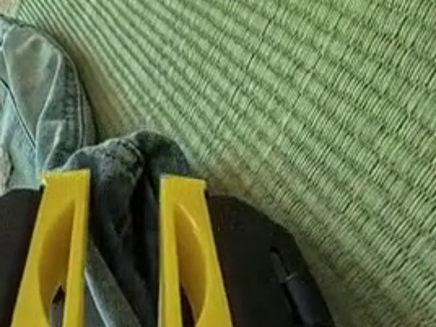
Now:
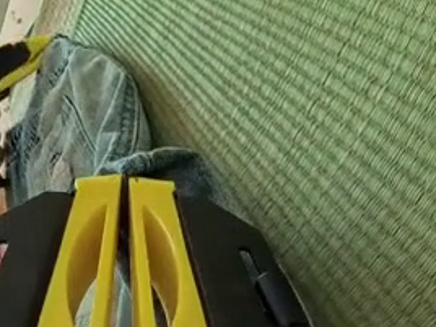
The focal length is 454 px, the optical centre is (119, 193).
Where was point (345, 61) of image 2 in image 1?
[270, 41]
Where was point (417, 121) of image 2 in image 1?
[346, 115]
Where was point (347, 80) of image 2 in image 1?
[271, 63]
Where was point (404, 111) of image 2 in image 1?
[331, 103]
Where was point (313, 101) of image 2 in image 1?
[235, 87]
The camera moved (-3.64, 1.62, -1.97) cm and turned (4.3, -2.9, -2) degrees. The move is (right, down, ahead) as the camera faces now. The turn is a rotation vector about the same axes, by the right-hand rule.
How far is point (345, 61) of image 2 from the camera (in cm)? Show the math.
Same point in image 1: (270, 41)
Lens distortion: too large to triangulate
Depth by eye ≈ 20.7 cm
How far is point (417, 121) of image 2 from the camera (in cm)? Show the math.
Same point in image 1: (346, 115)
Lens distortion: too large to triangulate
Depth by eye ≈ 16.5 cm
